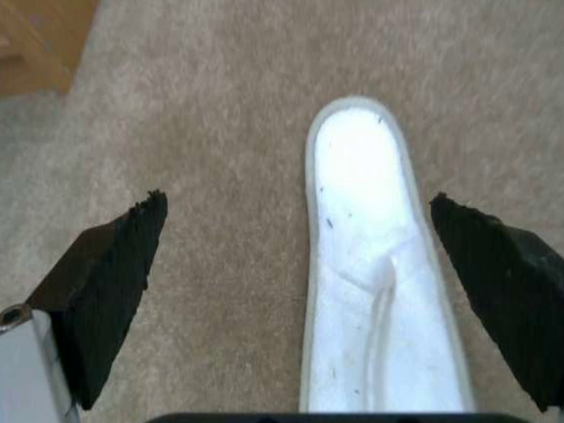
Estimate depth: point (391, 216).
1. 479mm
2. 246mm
2.
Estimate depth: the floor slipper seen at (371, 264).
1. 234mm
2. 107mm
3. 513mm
1.
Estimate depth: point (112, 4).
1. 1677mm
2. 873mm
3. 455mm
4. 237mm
3.
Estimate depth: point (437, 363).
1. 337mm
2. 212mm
2.
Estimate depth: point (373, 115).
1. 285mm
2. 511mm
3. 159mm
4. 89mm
1.
